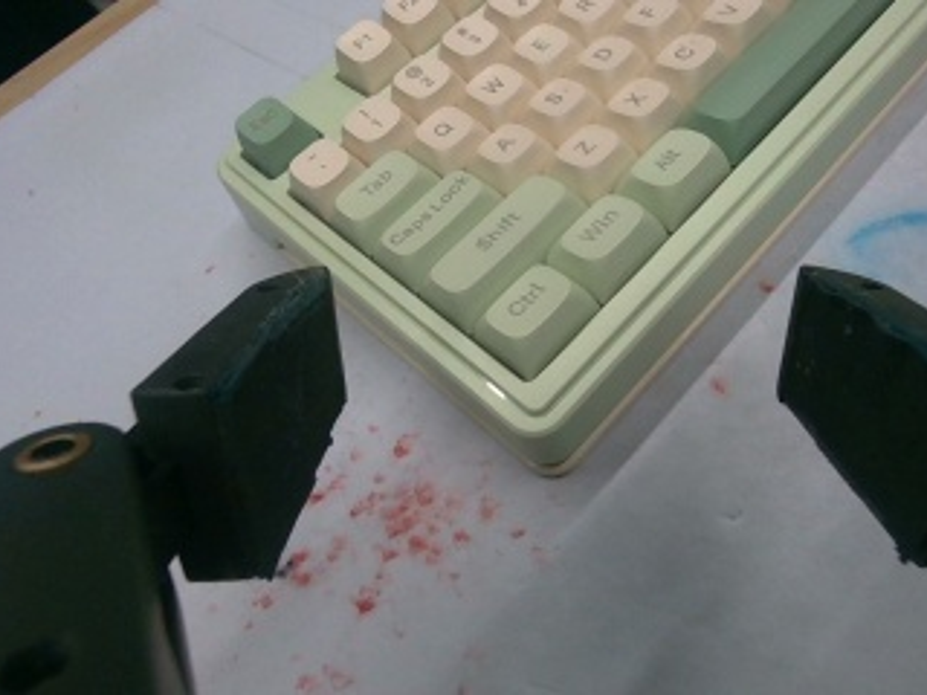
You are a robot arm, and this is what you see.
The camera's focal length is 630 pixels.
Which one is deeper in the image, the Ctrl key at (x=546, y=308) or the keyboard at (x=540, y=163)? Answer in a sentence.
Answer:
Comparing the keyboard at (x=540, y=163) with the Ctrl key at (x=546, y=308), the object at greater depth is the keyboard.
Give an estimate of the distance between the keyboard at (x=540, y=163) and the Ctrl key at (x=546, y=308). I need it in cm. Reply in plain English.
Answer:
Straight-line distance, the keyboard at (x=540, y=163) to the Ctrl key at (x=546, y=308): 4.6 centimeters.
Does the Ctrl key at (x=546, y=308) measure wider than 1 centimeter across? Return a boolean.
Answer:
true
